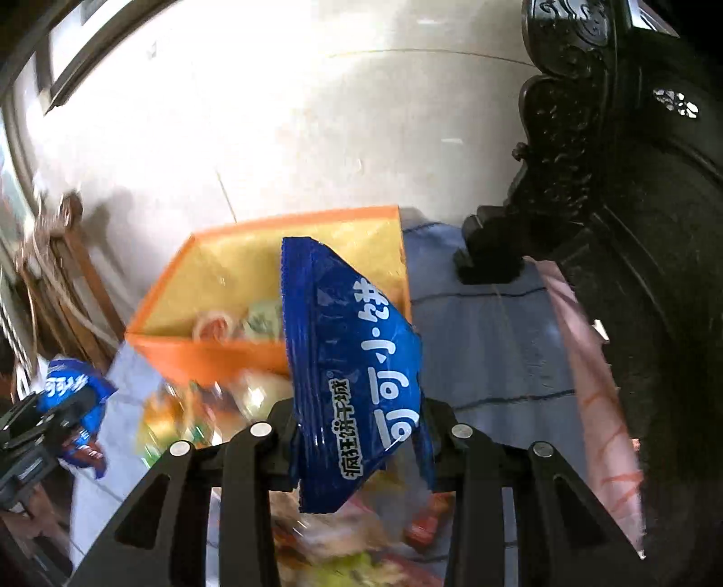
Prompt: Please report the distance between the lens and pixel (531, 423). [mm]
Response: Depth: 247 mm.

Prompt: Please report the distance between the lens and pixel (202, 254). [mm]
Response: Depth: 405 mm.

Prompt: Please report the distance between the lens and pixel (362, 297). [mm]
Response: Depth: 105 mm.

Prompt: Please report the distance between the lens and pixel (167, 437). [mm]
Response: Depth: 241 mm.

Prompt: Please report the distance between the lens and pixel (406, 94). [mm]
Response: Depth: 289 mm.

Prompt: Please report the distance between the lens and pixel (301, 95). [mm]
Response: Depth: 293 mm.

